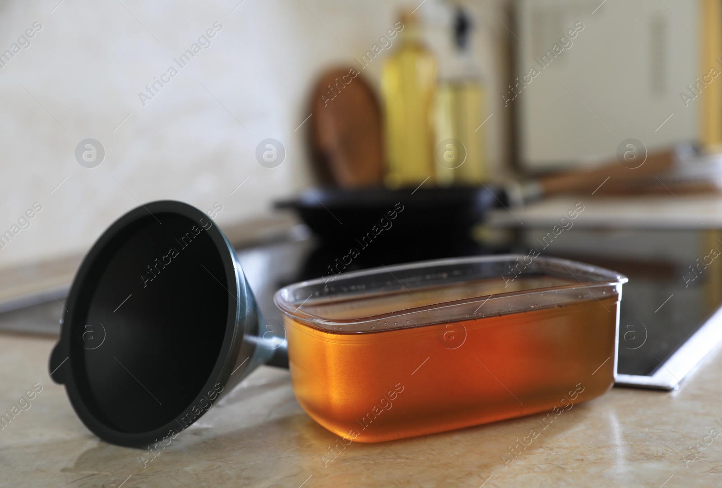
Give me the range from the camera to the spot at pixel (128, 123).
0.932 metres

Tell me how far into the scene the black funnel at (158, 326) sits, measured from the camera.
0.545 metres

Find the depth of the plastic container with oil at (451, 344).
0.497 metres

